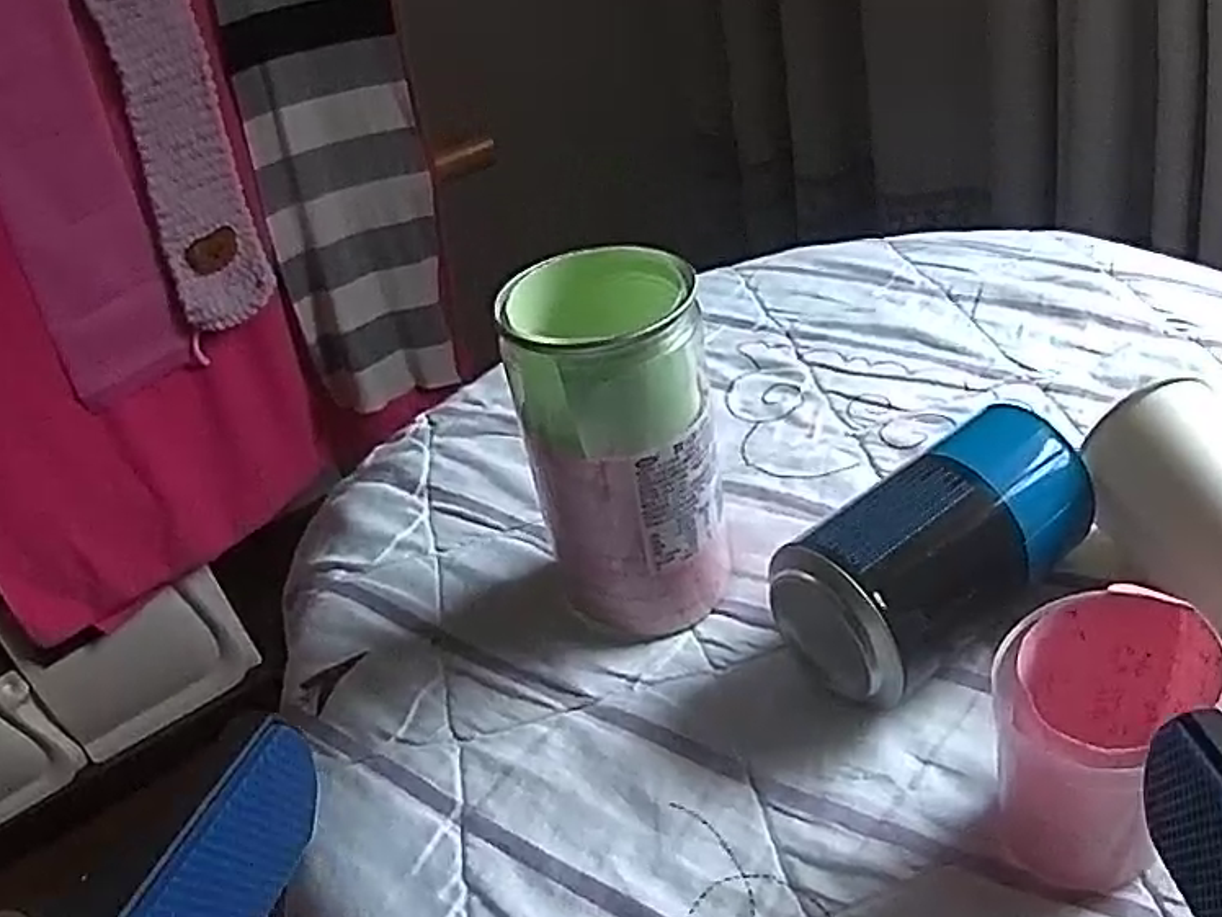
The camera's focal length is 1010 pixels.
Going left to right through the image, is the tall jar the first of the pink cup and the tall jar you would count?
Yes.
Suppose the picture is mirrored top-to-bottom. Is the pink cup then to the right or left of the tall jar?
Right.
